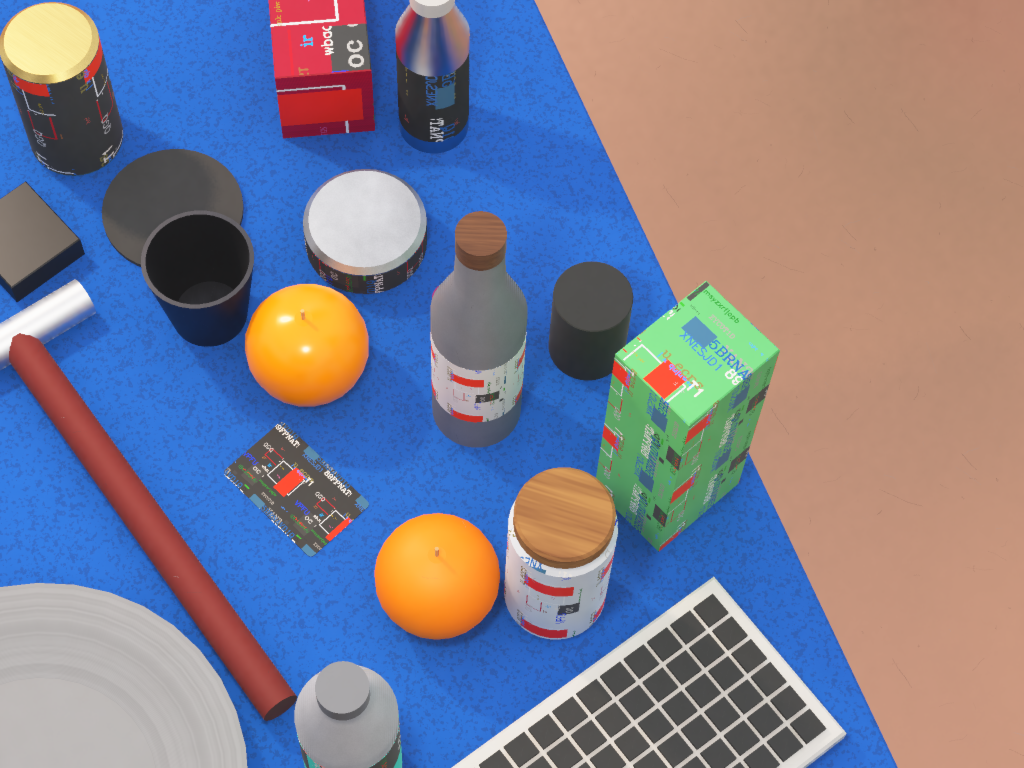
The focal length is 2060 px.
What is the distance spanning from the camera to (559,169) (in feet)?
4.844

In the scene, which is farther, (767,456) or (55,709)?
(767,456)

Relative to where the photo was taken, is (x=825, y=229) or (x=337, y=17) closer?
(x=337, y=17)

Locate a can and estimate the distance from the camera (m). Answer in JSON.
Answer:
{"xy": [62, 87], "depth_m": 1.364}

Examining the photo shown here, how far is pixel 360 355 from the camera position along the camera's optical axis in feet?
4.427

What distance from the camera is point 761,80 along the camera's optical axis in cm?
243.3

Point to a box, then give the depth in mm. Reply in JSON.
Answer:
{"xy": [683, 413], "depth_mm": 1176}

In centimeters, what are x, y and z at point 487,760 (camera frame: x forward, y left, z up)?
(126.6, 1.5, -23.1)

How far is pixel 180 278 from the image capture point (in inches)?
55.39

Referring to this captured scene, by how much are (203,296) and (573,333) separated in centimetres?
26.4

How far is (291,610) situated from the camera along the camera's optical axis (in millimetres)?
1323

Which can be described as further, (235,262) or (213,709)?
(235,262)

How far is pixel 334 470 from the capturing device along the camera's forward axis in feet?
4.484

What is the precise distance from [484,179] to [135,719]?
0.455 m

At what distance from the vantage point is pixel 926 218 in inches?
92.69

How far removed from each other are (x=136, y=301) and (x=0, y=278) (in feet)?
0.304

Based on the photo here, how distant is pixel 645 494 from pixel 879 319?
105.7 cm

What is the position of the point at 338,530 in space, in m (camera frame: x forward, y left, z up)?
(1.348, 0.114, -0.096)

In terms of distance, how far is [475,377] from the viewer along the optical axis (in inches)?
50.51
